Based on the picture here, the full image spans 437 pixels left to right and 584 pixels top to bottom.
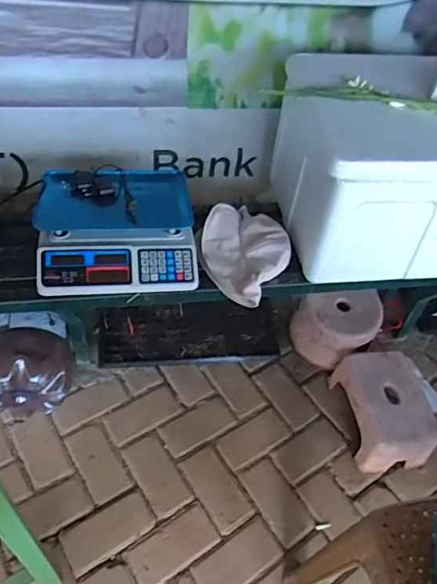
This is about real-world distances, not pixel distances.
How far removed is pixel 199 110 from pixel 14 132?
1.566 ft

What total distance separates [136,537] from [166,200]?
755mm

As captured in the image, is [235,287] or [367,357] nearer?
[235,287]

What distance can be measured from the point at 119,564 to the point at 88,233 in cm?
71.7

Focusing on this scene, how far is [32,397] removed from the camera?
1.20 m

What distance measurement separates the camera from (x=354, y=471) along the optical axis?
126.0 cm

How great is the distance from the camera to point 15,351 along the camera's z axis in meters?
1.13

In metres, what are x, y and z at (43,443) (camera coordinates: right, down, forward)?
(-0.435, 0.375, 1.237)

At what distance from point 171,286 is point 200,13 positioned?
0.67 metres

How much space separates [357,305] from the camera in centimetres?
134.9

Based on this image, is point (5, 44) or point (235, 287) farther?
point (5, 44)

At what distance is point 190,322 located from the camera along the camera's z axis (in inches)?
57.96

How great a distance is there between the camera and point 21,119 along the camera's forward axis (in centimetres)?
122.8

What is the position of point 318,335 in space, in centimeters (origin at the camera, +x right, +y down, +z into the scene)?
(27.3, 11.7, 137.0)

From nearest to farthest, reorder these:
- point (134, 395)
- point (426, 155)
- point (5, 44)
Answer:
point (426, 155)
point (5, 44)
point (134, 395)

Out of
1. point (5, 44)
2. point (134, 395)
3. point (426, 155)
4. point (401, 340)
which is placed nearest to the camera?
point (426, 155)

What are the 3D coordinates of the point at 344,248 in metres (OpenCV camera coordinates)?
(0.261, -0.092, 1.031)

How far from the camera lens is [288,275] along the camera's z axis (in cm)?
109.6

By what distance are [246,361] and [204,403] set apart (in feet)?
0.58

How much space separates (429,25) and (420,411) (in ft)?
3.17

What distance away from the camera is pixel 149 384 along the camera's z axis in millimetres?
1367

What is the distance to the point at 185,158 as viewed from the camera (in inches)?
53.32

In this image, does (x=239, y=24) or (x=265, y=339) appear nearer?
(x=239, y=24)
